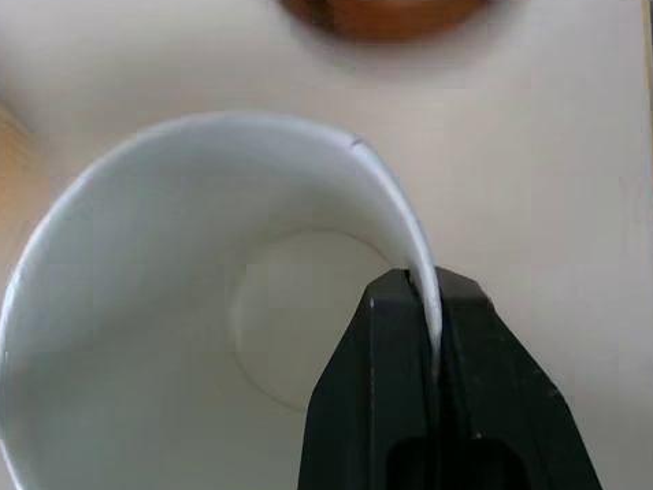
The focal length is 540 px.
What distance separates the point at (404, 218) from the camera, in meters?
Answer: Roughly 0.077 meters from the viewpoint.
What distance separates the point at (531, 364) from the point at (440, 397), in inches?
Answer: approx 0.5 inches
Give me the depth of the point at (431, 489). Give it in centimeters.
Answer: I'd estimate 6.2 centimeters.
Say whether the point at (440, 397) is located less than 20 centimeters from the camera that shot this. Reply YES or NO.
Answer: YES.
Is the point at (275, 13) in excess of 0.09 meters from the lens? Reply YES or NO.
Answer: YES.
